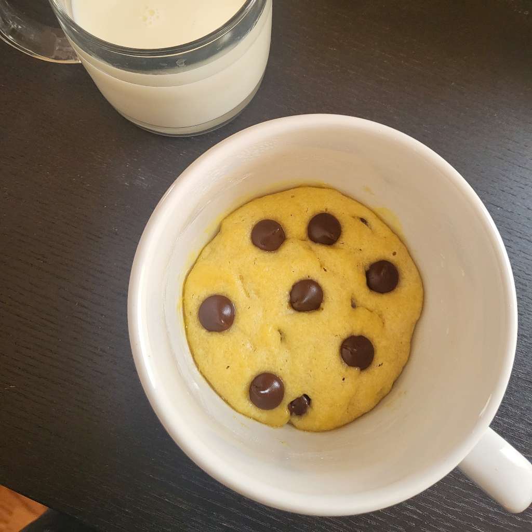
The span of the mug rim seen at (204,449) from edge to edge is nine centimetres.
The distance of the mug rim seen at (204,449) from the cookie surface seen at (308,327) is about five centimetres.
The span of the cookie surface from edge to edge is six centimetres.
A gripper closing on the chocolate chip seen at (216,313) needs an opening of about one centimetre.
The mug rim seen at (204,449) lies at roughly eighteen centimetres from the camera.
